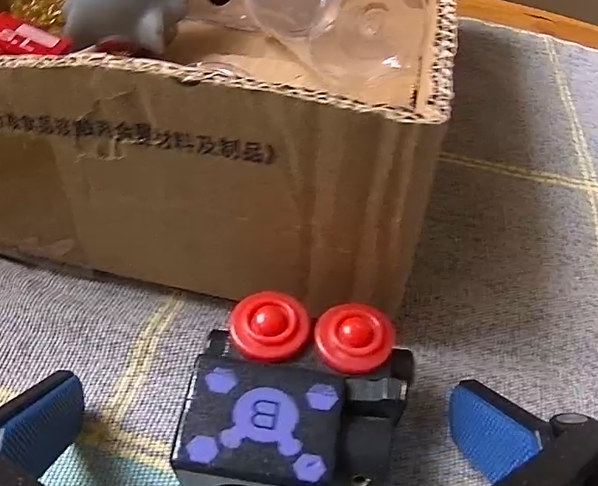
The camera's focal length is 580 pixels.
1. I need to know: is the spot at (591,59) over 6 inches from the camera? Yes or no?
Yes
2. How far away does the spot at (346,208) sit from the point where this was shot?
0.137 meters
